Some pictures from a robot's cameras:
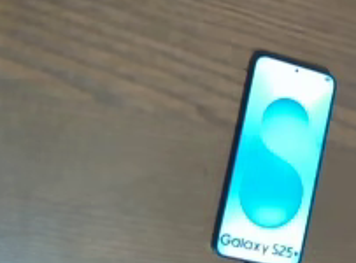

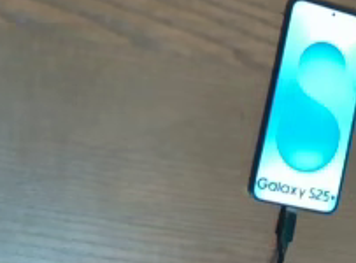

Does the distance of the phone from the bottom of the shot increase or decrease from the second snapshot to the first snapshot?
decrease

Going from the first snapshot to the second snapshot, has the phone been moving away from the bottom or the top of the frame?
the bottom

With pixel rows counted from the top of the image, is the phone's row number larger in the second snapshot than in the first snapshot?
no

